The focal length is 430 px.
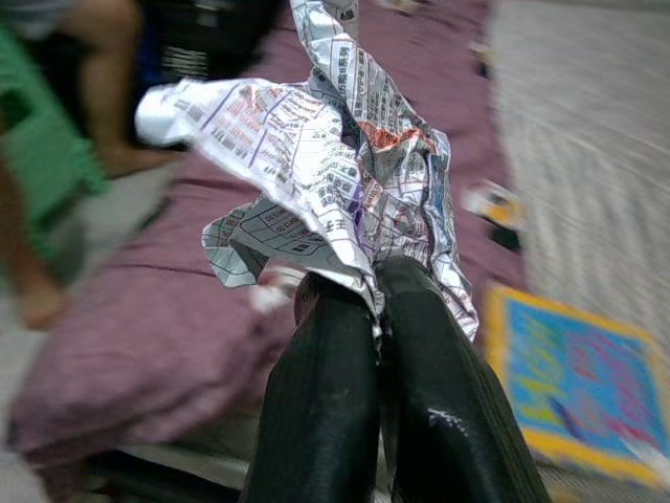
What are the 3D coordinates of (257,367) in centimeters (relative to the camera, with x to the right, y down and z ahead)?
(-6.8, 10.3, 37.1)

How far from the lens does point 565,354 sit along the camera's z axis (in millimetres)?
417

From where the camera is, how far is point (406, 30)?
952 mm

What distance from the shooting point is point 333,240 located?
0.248 feet

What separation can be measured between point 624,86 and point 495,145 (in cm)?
43.5

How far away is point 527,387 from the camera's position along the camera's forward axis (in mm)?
388

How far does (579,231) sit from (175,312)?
20.43 inches

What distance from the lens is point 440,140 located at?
0.441 feet

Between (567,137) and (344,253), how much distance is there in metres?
0.798

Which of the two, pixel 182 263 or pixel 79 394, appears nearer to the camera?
pixel 79 394

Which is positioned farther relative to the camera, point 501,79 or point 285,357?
point 501,79

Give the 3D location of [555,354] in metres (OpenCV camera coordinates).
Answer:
(0.216, 0.103, 0.415)

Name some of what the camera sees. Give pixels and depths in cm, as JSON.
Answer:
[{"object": "crumpled paper", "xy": [329, 157], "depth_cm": 9.4}]

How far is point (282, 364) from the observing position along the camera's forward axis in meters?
0.063

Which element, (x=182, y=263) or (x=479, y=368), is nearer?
(x=479, y=368)

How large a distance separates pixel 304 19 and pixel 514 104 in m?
0.825

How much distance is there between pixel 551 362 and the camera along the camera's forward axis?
40.9 cm

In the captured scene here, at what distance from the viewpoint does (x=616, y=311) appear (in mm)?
485
